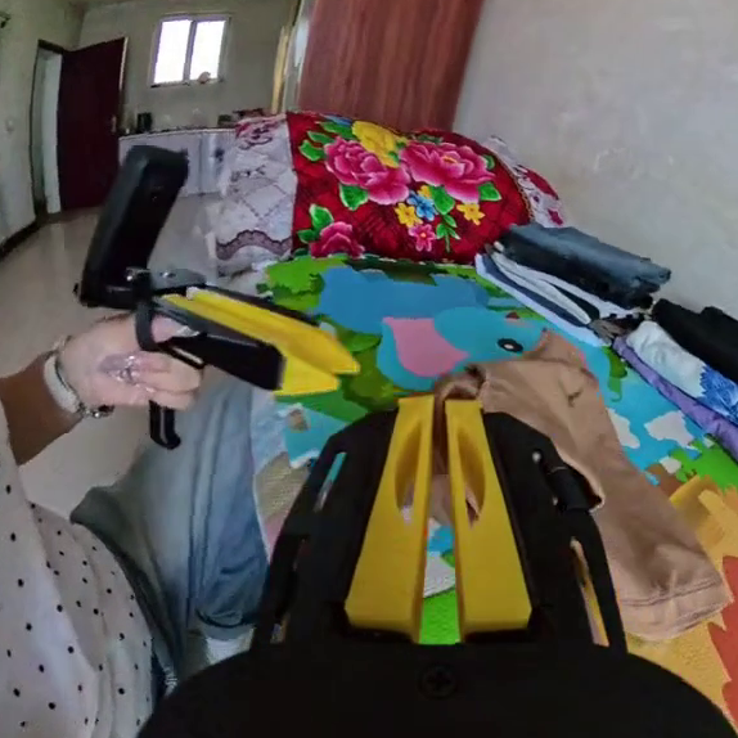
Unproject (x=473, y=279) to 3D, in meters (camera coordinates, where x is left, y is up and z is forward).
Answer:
(-0.252, 0.224, 0.856)

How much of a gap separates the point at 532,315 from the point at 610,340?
0.581 ft

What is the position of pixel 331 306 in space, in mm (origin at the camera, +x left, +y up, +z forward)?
(66, 106, 622)

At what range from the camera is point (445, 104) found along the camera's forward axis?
138.0 cm

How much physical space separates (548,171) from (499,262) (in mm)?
595

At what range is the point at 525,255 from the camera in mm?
758

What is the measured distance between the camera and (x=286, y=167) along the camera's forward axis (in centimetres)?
78.9

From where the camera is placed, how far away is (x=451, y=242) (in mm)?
876

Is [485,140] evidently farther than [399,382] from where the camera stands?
Yes

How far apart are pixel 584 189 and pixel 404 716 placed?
130.9 centimetres

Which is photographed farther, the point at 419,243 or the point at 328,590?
the point at 419,243

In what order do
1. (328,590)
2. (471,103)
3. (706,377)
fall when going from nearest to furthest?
(328,590) < (706,377) < (471,103)

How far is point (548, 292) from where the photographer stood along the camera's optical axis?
2.321 ft

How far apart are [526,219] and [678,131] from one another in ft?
1.74

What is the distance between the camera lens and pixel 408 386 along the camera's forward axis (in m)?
0.46

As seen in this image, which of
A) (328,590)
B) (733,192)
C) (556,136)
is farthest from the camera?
(556,136)

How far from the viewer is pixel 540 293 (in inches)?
28.74

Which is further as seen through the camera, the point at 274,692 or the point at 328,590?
the point at 328,590

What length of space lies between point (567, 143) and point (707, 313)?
76.3 cm

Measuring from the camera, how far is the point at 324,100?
3.999 feet

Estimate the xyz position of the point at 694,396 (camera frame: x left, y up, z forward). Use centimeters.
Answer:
(-56.2, -3.6, 46.1)

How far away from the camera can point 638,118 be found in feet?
2.39

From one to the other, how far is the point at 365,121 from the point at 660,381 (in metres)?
1.08
